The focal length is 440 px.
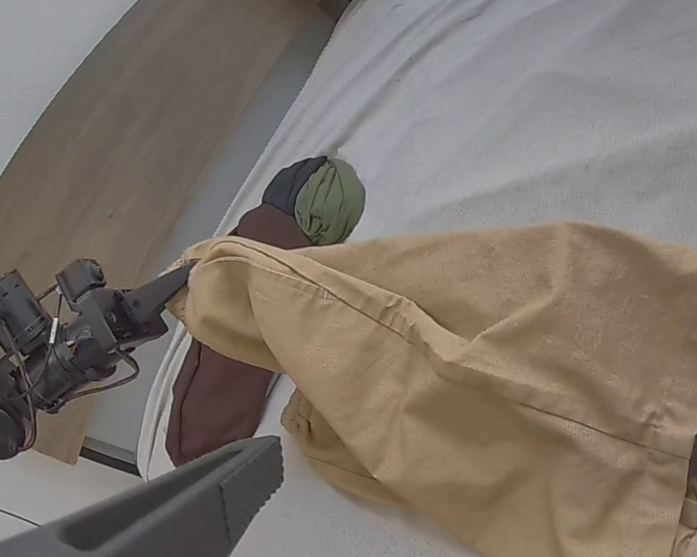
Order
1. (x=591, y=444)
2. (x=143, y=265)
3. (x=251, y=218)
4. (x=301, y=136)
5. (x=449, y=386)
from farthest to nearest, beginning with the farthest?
1. (x=143, y=265)
2. (x=301, y=136)
3. (x=251, y=218)
4. (x=449, y=386)
5. (x=591, y=444)

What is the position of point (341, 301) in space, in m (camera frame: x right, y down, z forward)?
(-0.005, 0.016, 0.326)

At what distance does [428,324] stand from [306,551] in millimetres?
271

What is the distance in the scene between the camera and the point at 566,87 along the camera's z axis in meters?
0.360

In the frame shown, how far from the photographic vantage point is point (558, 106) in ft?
1.178

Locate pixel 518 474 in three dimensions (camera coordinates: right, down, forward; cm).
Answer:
(8.5, 10.7, 21.9)

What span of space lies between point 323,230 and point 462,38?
13.63 inches

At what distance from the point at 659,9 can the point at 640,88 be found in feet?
0.359

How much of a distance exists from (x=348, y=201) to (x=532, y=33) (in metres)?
0.315

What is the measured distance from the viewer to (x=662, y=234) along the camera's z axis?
9.11 inches

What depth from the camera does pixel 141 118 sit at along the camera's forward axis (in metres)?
1.021

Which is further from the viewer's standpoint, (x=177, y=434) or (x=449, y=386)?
(x=177, y=434)

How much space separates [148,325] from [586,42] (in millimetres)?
500

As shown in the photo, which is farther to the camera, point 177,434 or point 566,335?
point 177,434

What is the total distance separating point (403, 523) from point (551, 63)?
44.6 cm

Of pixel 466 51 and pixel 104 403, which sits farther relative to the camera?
pixel 104 403

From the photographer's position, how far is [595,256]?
214 millimetres

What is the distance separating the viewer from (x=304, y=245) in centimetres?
61.9

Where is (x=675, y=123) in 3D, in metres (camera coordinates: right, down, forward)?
(0.229, -0.109, 0.248)

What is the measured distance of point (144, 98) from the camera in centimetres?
102.7

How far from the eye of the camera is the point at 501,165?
1.274 ft

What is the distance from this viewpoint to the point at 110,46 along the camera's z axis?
3.221 feet

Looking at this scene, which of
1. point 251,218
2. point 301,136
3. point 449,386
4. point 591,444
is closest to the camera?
point 591,444
